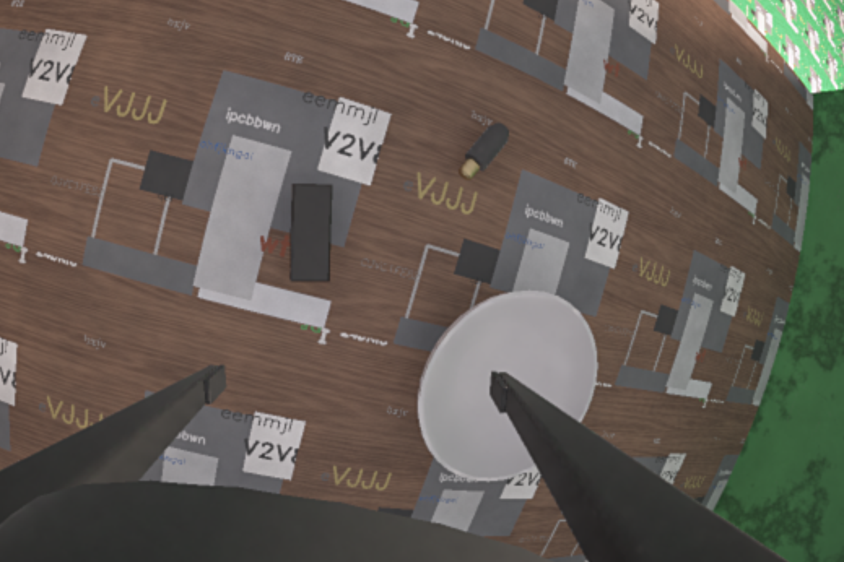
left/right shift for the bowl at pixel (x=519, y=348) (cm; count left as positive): -12.0
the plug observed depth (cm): 31.4
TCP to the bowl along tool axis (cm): 19.4
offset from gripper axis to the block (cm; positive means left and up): (3.8, 4.8)
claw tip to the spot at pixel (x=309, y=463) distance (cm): 21.0
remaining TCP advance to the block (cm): 14.1
